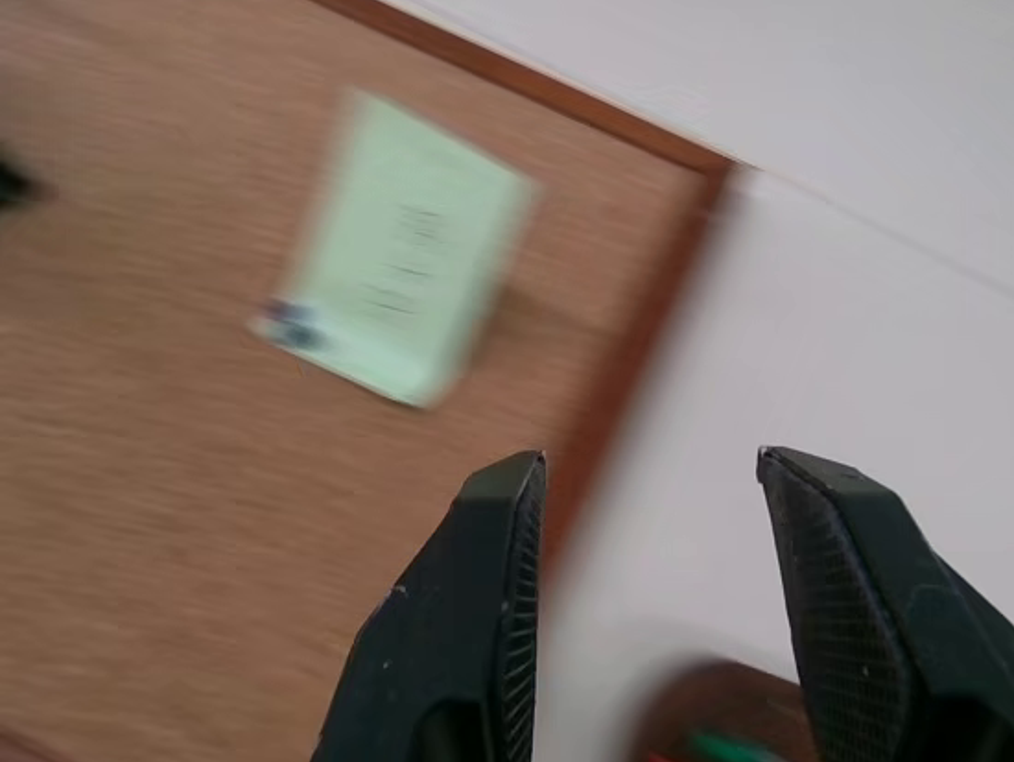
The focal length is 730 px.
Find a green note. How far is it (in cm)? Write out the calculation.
Pixel: (382, 305)
Opposite edges: (346, 377), (449, 134)
Size in pixels = sqrt((449 - 346)**2 + (377 - 134)**2) = 264 px
True size ~ 7.2 cm
Distance = focal length * true size / size in pixels = 730 * 7.2 / 264 = 19.9 cm
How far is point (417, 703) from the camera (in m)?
0.06
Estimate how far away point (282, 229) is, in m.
0.22
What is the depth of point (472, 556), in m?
0.07
